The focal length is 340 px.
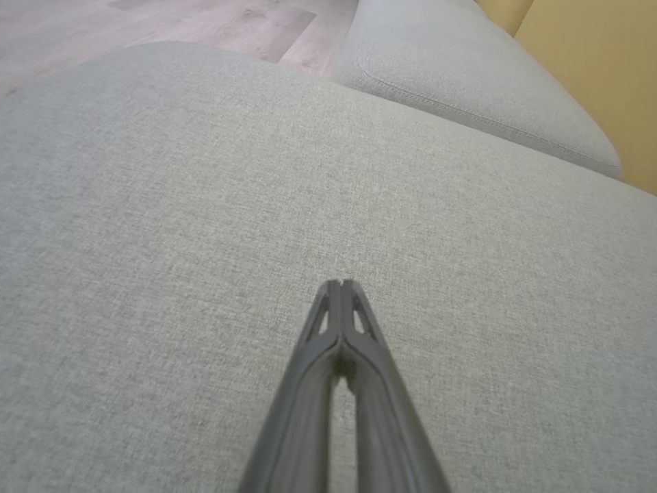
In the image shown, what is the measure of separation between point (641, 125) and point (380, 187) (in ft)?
2.365

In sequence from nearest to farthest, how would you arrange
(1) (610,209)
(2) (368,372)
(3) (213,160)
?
(2) (368,372) < (3) (213,160) < (1) (610,209)

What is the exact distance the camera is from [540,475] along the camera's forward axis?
0.437 ft

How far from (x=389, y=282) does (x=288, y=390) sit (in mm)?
121

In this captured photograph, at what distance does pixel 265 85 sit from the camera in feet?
1.044

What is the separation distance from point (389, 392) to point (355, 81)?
574mm

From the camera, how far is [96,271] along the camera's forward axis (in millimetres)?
150

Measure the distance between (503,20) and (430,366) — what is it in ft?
5.975

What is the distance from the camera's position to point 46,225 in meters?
0.161

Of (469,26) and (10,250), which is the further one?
(469,26)

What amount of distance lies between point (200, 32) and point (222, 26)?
0.153 meters

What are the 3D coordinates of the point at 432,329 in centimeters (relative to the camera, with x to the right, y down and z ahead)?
(5.3, 4.2, 16.6)

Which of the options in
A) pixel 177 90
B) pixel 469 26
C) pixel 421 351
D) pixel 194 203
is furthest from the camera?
pixel 469 26

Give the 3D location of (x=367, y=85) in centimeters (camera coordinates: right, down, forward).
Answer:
(6.3, -25.8, 54.2)

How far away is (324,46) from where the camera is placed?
1673 mm

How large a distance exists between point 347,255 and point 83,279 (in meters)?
0.124

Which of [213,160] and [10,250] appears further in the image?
[213,160]

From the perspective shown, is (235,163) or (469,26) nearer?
(235,163)

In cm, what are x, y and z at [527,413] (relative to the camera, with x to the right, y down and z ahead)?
(9.4, 7.9, 14.9)

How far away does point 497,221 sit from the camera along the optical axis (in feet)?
0.781

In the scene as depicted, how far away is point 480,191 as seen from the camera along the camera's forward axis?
26.2cm

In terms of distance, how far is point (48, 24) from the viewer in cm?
111.8

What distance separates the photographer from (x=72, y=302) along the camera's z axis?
0.456 feet
